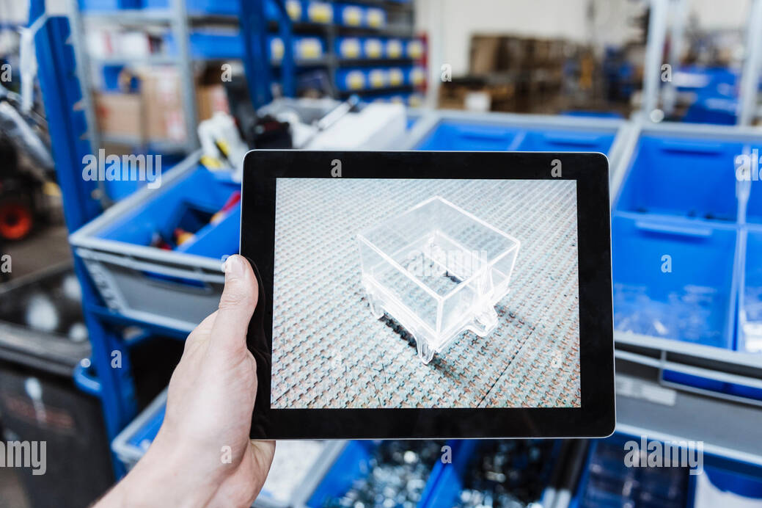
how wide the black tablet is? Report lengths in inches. 9.1
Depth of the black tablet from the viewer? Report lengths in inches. 17.2
